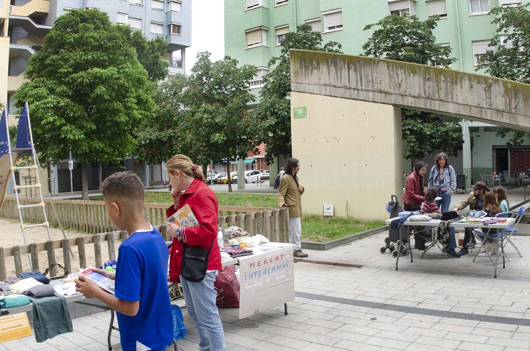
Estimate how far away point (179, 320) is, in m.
4.98
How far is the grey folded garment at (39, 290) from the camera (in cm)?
399.0
